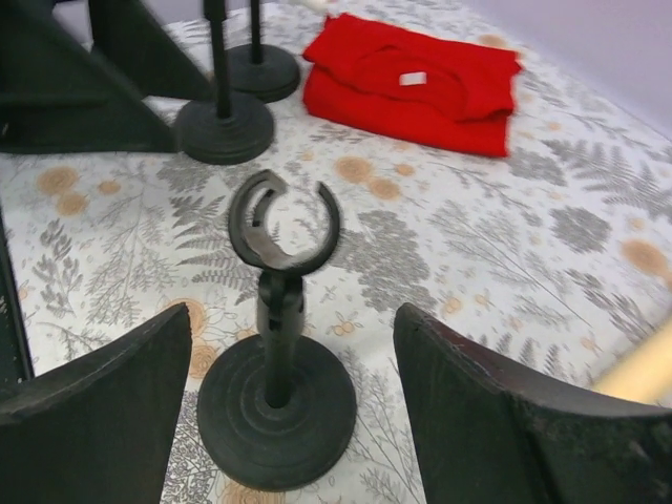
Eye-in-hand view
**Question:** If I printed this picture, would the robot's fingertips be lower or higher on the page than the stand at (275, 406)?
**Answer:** higher

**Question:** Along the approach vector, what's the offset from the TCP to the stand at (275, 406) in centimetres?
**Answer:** 3.6 centimetres

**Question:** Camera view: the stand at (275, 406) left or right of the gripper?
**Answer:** left

